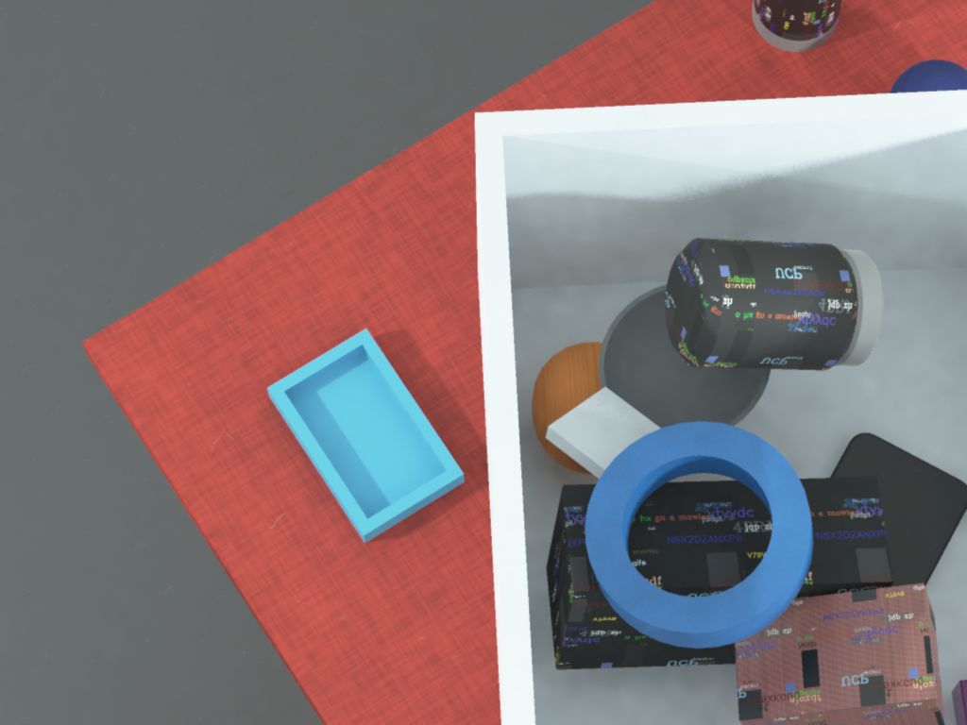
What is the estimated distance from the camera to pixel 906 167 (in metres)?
1.465

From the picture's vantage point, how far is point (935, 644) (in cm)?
143.1

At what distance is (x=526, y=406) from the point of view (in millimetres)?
1582

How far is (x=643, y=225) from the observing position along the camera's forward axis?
1523 millimetres

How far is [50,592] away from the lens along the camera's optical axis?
87.94 inches

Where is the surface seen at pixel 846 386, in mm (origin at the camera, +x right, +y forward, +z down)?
(207, 1585, 14)

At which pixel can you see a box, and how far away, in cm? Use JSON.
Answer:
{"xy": [844, 662], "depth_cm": 141.1}

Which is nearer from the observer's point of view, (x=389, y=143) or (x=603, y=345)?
(x=603, y=345)

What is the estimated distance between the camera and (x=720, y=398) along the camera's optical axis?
1.501m

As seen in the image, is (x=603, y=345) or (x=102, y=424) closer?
(x=603, y=345)

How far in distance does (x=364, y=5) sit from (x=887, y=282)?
2.980 feet

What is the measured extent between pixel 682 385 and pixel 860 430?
0.421ft

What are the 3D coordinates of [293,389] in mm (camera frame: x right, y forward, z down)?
(-108, 1578, 15)

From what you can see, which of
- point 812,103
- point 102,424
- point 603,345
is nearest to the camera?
point 812,103

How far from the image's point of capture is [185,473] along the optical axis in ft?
5.159

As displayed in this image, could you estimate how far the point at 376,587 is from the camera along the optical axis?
1550 mm

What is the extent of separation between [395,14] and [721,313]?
104.8cm

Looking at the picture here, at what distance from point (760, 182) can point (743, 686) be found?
268 mm
